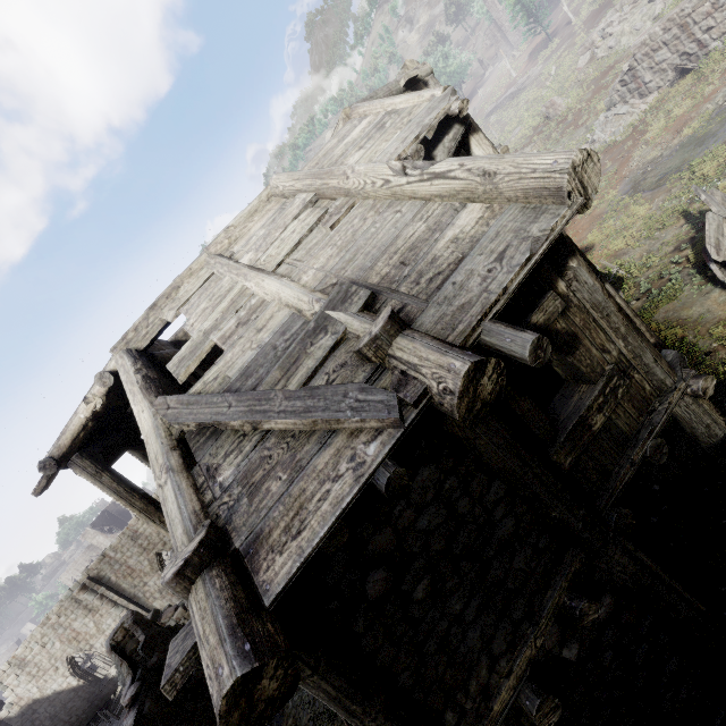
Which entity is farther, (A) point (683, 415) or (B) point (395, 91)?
(B) point (395, 91)

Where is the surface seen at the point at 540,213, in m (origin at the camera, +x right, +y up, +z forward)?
(1.65, 1.39, 3.38)

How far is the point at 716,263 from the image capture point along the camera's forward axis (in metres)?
7.55

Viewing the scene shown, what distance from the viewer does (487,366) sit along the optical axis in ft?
9.00

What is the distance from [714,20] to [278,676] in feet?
78.3

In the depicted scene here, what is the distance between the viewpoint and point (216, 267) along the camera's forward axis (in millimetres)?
6719

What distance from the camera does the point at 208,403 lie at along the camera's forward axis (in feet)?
13.8

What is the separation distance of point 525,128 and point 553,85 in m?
8.44

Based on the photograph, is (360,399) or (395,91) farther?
(395,91)

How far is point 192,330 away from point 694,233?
13.1m

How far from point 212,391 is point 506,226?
3.84 metres

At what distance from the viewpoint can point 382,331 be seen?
321cm

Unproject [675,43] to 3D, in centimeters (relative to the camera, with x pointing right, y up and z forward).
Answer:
(1315, 1344, 1527)

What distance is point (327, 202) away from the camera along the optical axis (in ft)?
20.1

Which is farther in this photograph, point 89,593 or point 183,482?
point 89,593

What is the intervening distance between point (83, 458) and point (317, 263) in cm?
600

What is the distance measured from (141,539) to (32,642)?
8679 mm

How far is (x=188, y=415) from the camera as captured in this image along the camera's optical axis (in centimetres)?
417

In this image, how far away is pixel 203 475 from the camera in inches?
147

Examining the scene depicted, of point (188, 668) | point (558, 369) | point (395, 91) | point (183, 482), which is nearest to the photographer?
point (188, 668)

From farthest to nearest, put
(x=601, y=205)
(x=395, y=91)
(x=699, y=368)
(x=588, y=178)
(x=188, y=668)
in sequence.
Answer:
(x=601, y=205) → (x=395, y=91) → (x=699, y=368) → (x=588, y=178) → (x=188, y=668)

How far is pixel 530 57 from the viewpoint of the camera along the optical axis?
185ft

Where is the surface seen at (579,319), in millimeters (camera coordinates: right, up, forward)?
(2484, 502, 4172)
